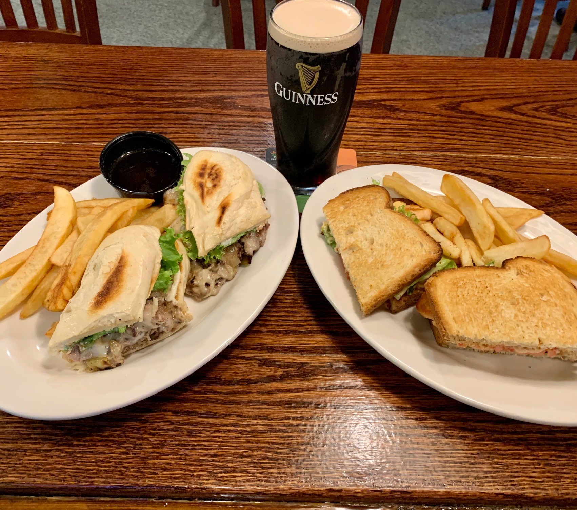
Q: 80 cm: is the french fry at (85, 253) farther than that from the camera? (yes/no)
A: no
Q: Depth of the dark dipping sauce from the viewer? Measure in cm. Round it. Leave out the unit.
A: 50
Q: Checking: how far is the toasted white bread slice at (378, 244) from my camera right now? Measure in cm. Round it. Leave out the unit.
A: 44
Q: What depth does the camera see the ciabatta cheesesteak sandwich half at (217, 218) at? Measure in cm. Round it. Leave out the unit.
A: 44
